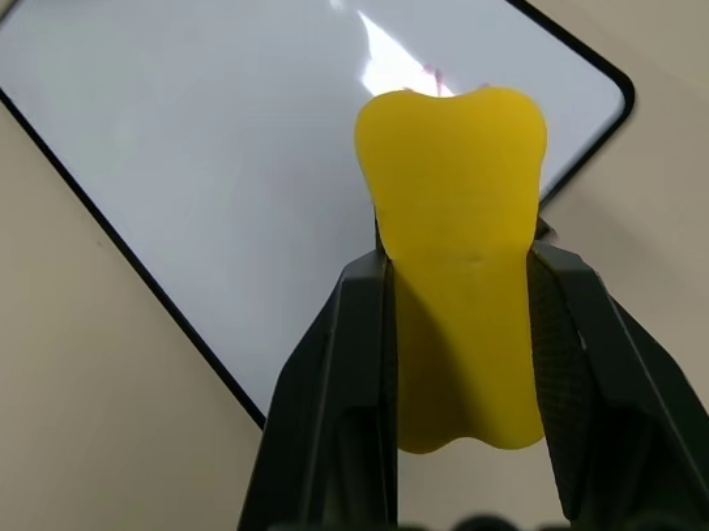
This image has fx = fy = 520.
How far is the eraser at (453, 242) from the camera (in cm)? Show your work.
Physical span ≈ 6.2 cm
Endpoints: (449, 97), (459, 437)
Span in the image = √((459 - 449)² + (437 - 97)²) = 340 px
Distance from the camera = focal length · physical span / span in the image = 520 · 6.2 / 340 = 9.5 cm
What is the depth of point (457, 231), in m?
0.095
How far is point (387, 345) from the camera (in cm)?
7.1
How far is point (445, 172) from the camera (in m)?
0.094
